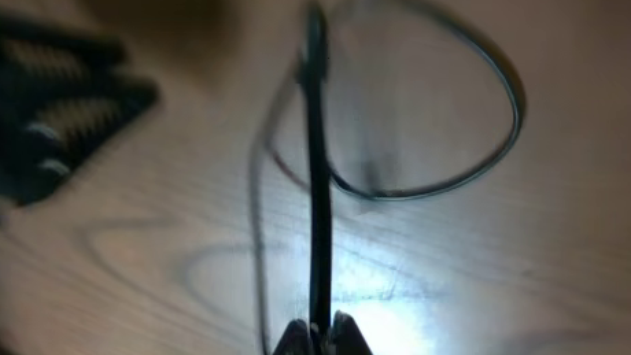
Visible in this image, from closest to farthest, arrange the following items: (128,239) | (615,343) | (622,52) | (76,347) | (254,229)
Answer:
1. (622,52)
2. (615,343)
3. (254,229)
4. (128,239)
5. (76,347)

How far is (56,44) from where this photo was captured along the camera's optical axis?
0.23 m

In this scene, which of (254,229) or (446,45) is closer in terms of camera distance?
(446,45)

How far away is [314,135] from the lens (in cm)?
26.9

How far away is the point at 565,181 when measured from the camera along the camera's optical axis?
229mm

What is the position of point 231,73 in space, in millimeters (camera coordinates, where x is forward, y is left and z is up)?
(278, 52, 64)

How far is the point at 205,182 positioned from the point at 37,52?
0.12 m

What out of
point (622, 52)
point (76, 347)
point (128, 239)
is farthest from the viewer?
point (76, 347)

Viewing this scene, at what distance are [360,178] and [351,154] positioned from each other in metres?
0.01

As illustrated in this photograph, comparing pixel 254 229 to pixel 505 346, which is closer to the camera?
pixel 505 346

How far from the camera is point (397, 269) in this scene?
27.0 cm

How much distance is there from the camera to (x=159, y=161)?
312 mm

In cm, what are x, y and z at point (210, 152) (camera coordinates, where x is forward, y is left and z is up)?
(29.6, 7.0, 1.6)

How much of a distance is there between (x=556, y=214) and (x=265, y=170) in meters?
0.17

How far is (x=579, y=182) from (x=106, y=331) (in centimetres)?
36.8

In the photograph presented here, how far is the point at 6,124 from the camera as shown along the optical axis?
178mm

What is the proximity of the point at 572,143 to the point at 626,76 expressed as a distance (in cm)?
3.7

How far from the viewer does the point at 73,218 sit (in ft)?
1.16

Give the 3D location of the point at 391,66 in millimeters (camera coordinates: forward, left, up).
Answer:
(245, -41, 60)

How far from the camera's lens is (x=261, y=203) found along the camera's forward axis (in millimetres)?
292

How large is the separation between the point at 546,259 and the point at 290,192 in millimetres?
152

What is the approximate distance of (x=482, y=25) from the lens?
0.23 meters
